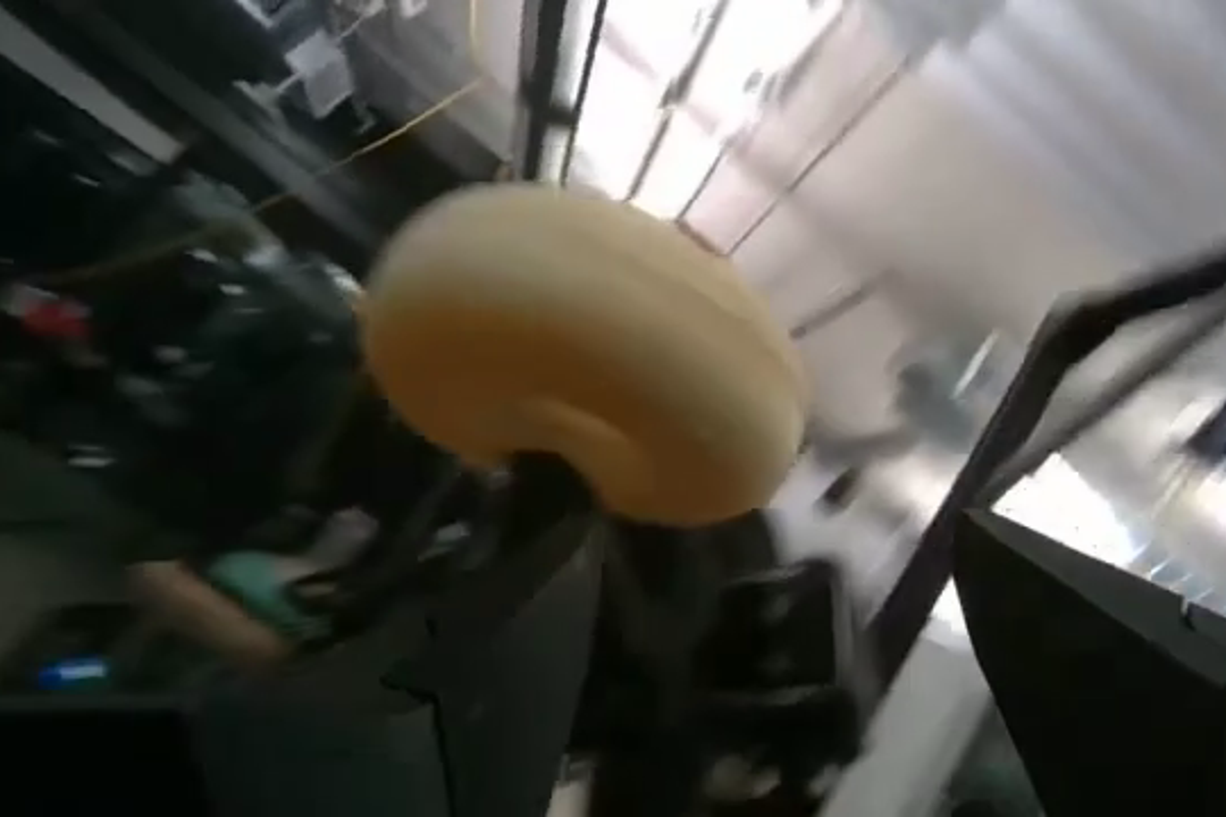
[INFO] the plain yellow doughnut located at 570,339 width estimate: 4 cm
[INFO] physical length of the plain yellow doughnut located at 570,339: 7 cm
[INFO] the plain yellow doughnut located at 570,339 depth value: 11 cm
